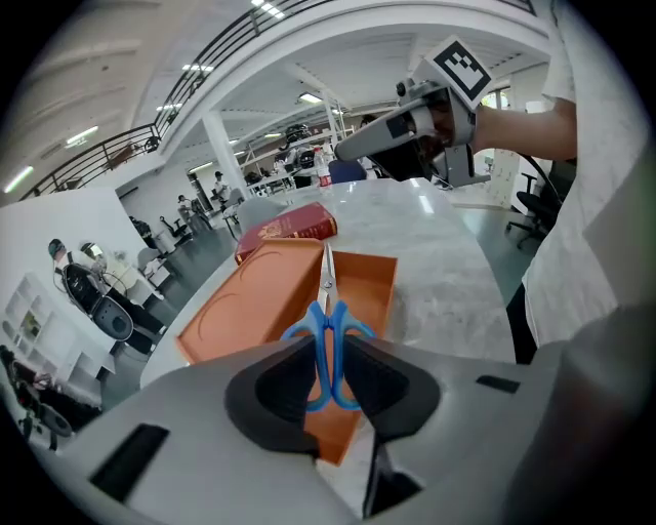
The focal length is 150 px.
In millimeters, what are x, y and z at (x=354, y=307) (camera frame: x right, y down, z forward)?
(39, 70, 229)

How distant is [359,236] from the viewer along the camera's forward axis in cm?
38.3

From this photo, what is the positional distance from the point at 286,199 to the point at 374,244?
9.260ft

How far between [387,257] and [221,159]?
3410 millimetres

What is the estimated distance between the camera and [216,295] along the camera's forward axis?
0.725ft

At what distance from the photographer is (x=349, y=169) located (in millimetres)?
1405

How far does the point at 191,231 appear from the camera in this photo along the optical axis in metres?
4.405

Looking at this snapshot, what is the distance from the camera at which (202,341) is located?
0.163 m

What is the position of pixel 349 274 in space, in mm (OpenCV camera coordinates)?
(36, 23, 267)

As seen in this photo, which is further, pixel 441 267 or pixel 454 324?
pixel 441 267

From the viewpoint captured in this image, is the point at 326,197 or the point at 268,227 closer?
the point at 268,227

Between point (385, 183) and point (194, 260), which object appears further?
point (194, 260)

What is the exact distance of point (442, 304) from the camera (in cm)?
19.7

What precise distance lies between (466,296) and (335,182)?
1.524 metres

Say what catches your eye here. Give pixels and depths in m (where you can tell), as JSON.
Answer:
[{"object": "handles", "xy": [330, 350]}, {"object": "blades", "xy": [326, 276]}, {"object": "container", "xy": [247, 313], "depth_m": 0.188}]

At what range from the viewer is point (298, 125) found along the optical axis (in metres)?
1.827

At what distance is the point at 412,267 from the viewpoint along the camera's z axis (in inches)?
10.48

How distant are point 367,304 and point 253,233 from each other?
0.393 metres
